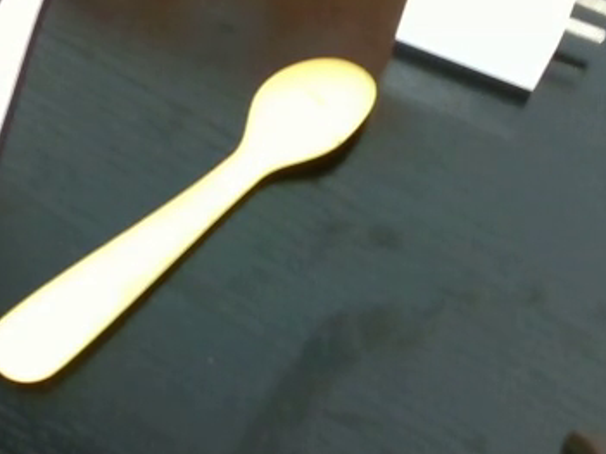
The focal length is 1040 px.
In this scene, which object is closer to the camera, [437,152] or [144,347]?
[144,347]

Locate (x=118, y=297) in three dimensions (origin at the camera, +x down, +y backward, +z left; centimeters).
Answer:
(2.1, -30.1, 5.4)

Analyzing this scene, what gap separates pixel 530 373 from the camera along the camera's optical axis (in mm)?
312

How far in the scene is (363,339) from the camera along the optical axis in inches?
12.17

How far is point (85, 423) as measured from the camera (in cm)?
28.1

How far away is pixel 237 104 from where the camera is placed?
0.351 metres

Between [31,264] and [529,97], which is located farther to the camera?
[529,97]

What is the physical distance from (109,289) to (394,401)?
0.288 feet

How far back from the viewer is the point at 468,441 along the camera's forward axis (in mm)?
297

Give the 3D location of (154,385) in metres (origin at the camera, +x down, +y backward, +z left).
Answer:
(0.044, -0.290, 0.041)

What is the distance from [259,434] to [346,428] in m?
0.024

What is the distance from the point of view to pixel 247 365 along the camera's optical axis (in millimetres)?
299

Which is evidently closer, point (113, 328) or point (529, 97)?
point (113, 328)

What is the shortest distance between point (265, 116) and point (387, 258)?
0.204 ft

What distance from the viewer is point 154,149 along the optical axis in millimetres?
335

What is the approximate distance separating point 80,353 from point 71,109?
0.089 meters

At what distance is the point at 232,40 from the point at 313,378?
0.131 m

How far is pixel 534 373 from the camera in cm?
31.2

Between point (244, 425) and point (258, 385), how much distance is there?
0.042 ft

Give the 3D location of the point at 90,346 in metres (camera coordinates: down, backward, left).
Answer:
(0.034, -0.294, 0.060)

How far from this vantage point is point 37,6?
1.180ft
